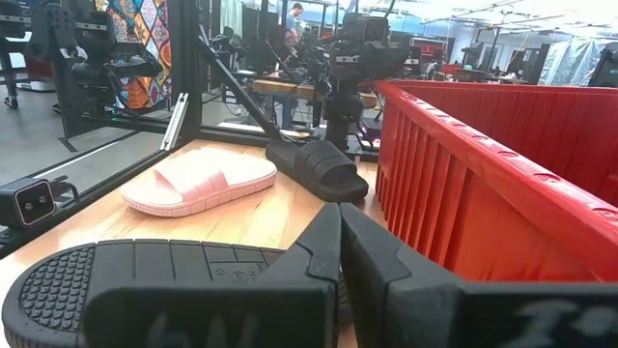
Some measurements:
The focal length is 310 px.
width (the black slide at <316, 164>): 94 millimetres
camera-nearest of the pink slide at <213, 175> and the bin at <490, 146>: the bin
